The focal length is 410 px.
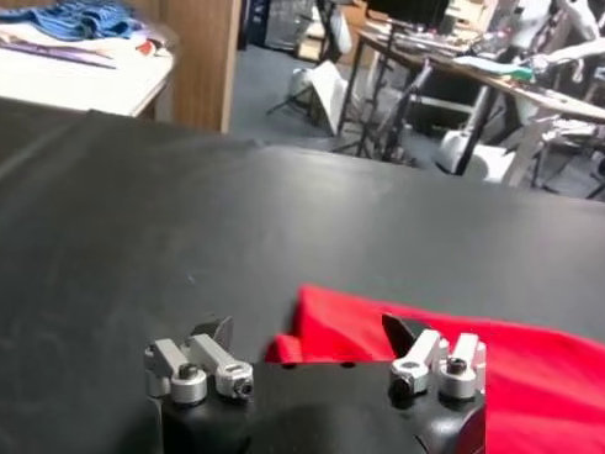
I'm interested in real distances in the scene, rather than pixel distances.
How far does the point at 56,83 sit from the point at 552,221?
729 millimetres

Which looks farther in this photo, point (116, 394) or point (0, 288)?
point (0, 288)

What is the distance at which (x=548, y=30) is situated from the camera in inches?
99.06

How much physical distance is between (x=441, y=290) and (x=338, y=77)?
10.565ft

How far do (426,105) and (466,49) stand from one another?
0.925 meters

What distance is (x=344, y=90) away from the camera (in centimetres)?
332.4

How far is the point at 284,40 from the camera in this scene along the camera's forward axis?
5.778 meters

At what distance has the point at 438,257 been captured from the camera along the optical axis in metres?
0.396

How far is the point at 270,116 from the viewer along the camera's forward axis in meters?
3.288

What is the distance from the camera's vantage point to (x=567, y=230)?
51.9 cm

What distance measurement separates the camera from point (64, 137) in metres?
0.434

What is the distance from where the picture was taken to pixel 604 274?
442 mm

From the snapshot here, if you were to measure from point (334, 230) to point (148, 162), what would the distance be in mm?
212

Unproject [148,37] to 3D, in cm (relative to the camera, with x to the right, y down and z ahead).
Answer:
(-32.4, -39.6, 83.8)

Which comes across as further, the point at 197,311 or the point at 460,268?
the point at 460,268

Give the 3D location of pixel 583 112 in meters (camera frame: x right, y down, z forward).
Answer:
(1.017, -0.412, 1.473)

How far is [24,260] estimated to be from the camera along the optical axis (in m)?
0.270

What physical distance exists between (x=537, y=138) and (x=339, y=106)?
1819 millimetres

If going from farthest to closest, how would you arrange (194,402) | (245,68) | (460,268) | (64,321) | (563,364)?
(245,68)
(460,268)
(563,364)
(64,321)
(194,402)

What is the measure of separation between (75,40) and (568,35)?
9.412 feet

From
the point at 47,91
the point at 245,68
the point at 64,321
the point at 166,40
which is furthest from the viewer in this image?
the point at 245,68

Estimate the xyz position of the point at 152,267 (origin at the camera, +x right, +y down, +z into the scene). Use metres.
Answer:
(-0.110, 0.029, 0.293)

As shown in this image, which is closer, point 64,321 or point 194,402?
point 194,402
